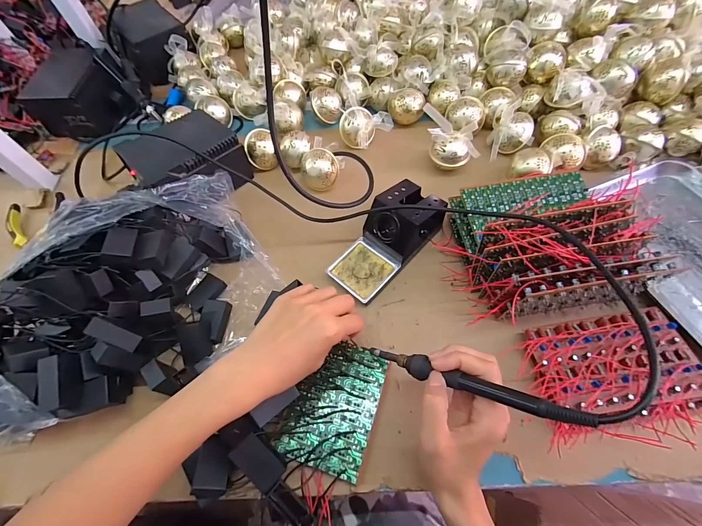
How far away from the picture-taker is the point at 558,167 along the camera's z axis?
463 millimetres

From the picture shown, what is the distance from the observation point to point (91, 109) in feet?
1.904

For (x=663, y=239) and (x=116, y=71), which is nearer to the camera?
(x=663, y=239)

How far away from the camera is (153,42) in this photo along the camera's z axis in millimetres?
626

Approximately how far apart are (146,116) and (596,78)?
76.9 centimetres

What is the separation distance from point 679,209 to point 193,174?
2.174 ft

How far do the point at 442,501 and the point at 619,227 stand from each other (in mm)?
323

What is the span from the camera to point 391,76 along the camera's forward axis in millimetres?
557

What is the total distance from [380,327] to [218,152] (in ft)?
1.083

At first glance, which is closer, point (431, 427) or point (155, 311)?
point (431, 427)

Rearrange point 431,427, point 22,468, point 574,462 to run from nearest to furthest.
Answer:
1. point 431,427
2. point 574,462
3. point 22,468

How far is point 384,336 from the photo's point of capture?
392 millimetres

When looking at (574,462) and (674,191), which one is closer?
(574,462)

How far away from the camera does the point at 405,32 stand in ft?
1.966

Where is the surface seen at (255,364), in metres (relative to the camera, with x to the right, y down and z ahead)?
(-0.082, 0.088, 0.282)

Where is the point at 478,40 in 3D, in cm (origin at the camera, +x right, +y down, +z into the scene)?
(21.4, -37.4, 55.1)

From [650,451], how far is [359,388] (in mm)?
280

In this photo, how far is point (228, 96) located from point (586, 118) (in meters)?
0.591

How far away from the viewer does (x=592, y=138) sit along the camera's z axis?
1.519 feet

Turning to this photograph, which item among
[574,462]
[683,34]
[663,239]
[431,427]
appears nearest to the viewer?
[431,427]

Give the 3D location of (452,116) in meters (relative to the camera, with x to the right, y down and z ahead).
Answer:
(0.163, -0.236, 0.526)

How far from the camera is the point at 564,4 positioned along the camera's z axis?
0.506 metres

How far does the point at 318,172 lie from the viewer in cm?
48.0
